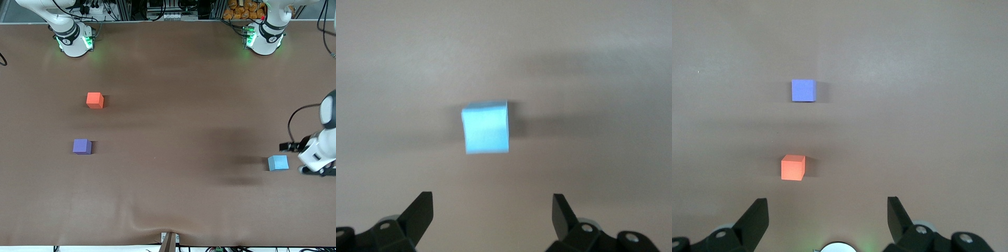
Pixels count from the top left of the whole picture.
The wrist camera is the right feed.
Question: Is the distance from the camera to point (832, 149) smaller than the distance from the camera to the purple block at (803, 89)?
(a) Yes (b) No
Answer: (b)

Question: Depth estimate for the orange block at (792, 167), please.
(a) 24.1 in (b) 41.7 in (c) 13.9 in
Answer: (a)

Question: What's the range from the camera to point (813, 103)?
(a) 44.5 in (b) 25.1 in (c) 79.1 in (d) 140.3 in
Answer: (b)

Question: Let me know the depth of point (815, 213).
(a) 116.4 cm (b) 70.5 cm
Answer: (b)

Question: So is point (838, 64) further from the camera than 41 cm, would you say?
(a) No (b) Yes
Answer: (b)

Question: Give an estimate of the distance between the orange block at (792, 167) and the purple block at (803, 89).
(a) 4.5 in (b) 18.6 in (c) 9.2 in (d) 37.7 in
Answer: (c)

